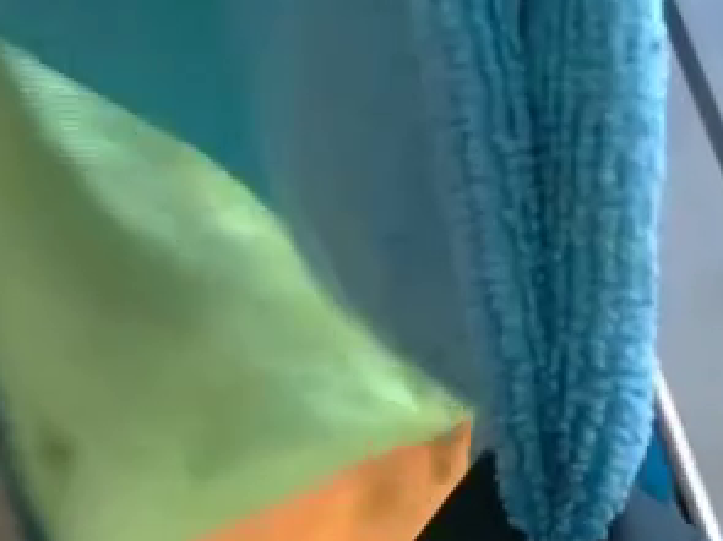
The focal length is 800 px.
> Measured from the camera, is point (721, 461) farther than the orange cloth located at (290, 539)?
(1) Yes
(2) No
1
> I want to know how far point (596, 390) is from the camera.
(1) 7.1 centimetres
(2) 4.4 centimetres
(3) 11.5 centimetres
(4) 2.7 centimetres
1
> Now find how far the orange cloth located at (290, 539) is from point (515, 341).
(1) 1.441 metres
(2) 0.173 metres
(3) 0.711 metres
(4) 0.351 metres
2
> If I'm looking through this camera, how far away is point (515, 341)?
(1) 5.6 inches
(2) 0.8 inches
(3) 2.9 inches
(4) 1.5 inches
3
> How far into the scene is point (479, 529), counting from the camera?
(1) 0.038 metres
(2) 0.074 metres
2
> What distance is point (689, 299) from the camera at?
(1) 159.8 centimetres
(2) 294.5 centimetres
1
